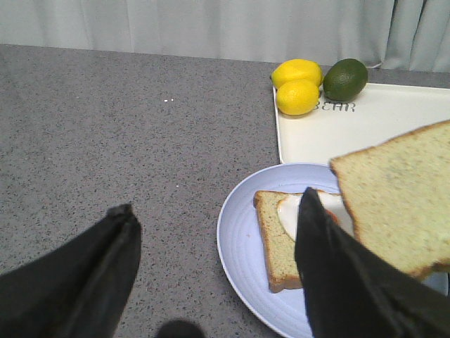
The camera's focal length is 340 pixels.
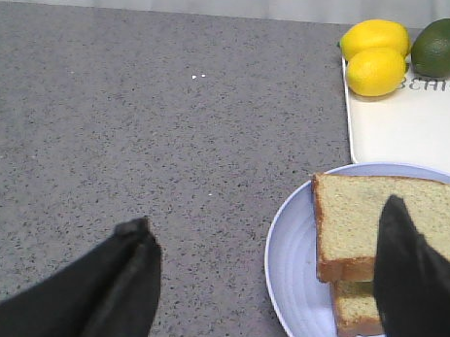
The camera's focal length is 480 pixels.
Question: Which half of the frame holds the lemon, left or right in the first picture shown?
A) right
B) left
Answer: A

